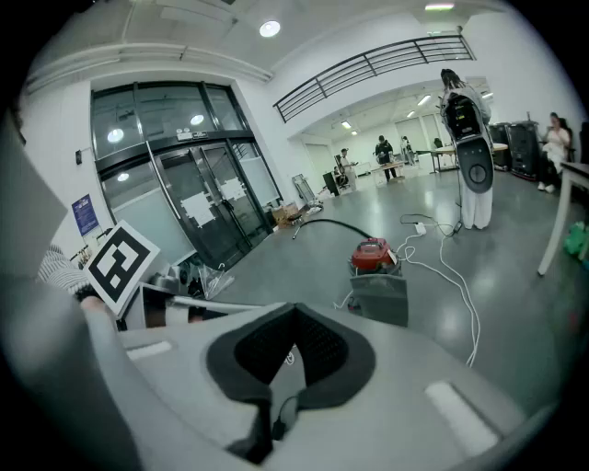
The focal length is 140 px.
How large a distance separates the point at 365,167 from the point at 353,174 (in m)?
3.980

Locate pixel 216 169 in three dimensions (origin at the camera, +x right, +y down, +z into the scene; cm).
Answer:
(-160.2, -133.0, 245.2)

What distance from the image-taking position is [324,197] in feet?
15.910

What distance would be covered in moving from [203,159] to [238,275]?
229.2cm

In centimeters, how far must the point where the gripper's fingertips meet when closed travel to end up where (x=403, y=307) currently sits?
72.2

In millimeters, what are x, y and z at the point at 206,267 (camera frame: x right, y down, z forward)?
(-1298, 469, 1802)

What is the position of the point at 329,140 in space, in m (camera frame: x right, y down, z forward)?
(1.973, -5.624, 7.189)

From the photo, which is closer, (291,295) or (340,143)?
(291,295)

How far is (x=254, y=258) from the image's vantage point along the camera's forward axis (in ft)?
8.038

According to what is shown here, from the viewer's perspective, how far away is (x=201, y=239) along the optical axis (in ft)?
7.033

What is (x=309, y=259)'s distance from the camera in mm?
1704

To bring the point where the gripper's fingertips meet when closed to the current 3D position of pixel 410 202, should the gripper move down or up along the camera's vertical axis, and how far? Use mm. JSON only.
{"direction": "up", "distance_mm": 583}

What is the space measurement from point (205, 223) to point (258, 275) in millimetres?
1390

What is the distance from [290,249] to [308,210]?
75.86 inches

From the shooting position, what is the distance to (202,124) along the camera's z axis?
2.252 m

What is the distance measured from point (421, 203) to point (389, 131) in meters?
7.610

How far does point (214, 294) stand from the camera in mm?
1795

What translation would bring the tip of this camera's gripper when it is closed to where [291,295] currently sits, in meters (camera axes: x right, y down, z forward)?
(-0.035, 0.528, 1.161)

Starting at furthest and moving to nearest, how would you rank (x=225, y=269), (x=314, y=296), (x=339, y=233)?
(x=225, y=269) → (x=339, y=233) → (x=314, y=296)

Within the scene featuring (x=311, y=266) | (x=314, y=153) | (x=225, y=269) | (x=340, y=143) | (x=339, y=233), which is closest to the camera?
(x=311, y=266)

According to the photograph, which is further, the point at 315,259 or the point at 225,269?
the point at 225,269

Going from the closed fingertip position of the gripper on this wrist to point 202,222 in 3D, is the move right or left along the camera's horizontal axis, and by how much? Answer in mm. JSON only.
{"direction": "left", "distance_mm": 1635}

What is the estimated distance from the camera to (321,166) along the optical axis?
616.4 cm

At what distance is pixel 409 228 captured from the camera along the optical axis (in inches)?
53.41

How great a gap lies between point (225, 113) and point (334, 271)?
14.553ft

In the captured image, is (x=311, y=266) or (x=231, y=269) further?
(x=231, y=269)
